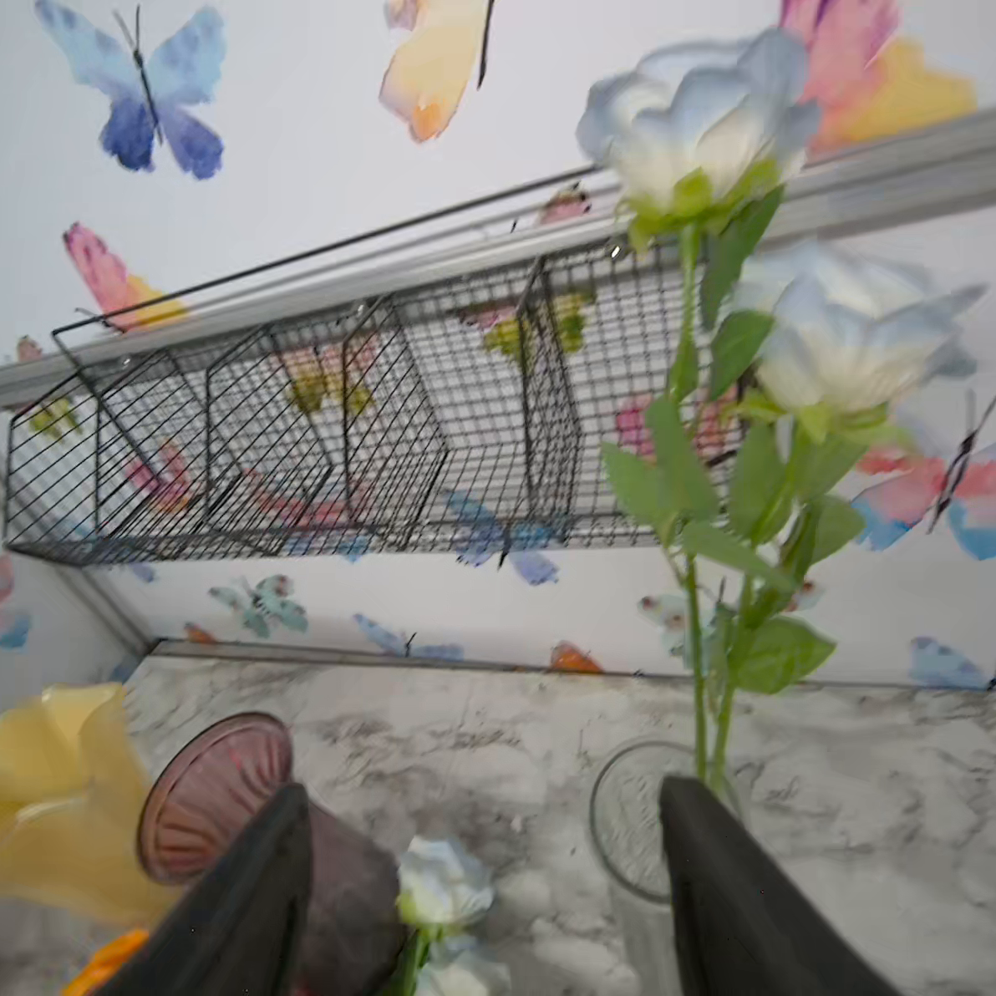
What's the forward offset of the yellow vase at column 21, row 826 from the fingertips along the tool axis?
15.8 cm.
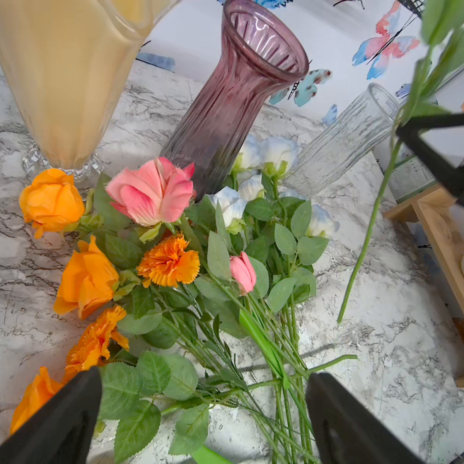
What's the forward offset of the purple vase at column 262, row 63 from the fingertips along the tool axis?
20.4 cm.
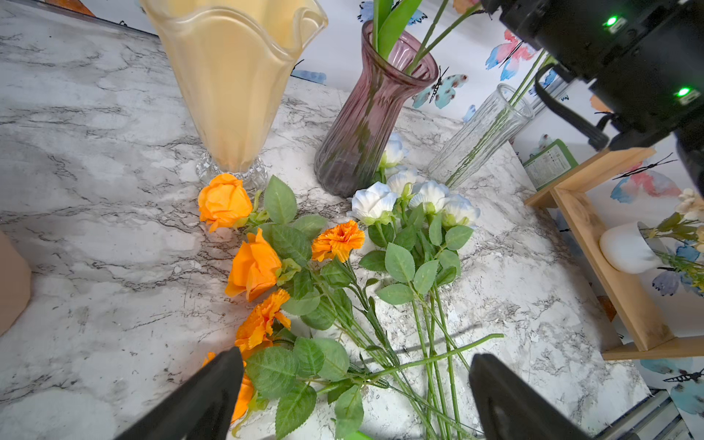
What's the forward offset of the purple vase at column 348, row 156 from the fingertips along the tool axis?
30.0 cm.
